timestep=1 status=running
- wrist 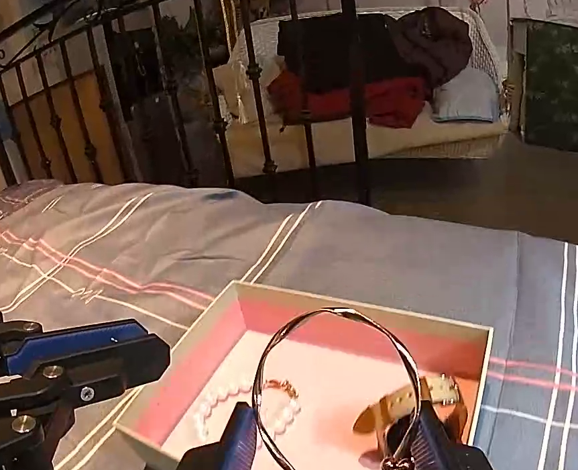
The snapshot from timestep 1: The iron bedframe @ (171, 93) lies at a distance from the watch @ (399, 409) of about 1.02 m.
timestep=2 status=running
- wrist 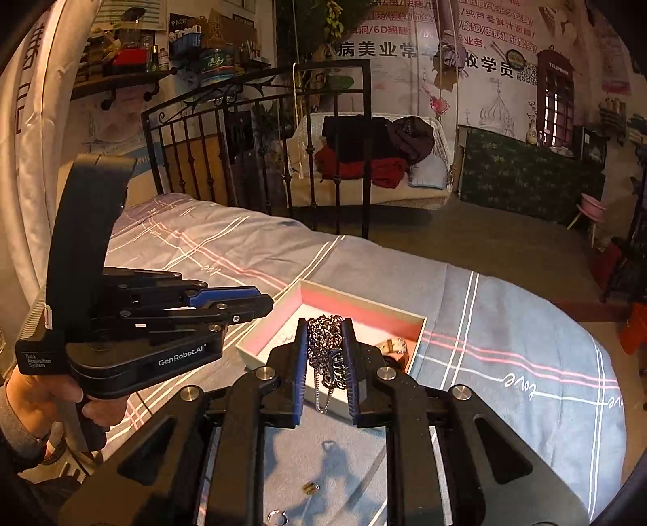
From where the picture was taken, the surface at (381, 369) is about 0.08 m away.
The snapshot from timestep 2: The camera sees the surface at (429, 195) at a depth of 1.35 m.
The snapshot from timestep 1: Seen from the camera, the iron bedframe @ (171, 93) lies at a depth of 1.03 m.
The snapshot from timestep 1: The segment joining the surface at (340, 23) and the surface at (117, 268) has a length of 1.49 m.
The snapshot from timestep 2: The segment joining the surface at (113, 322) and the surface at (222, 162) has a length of 1.20 m.
